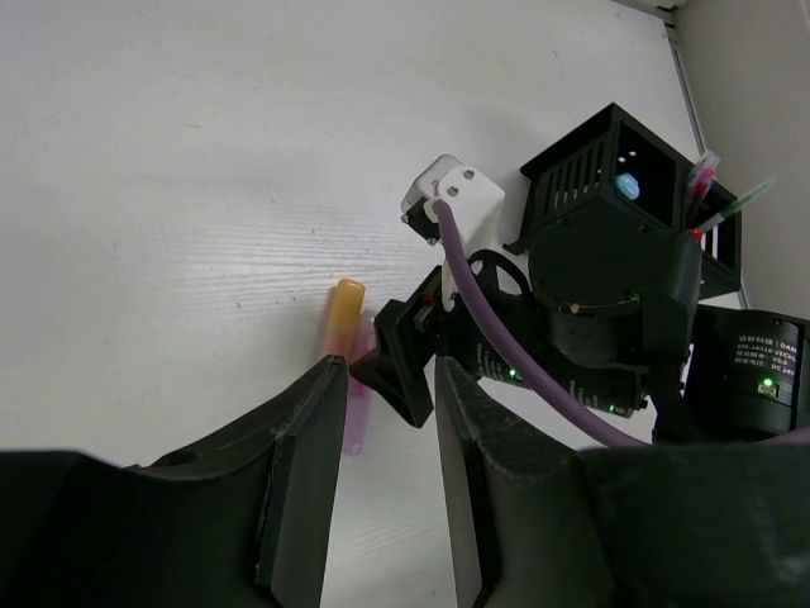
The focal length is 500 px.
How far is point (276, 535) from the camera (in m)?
0.07
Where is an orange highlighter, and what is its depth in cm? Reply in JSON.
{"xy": [342, 323], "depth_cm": 39.5}
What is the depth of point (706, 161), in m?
0.44
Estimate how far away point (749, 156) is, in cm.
72.4
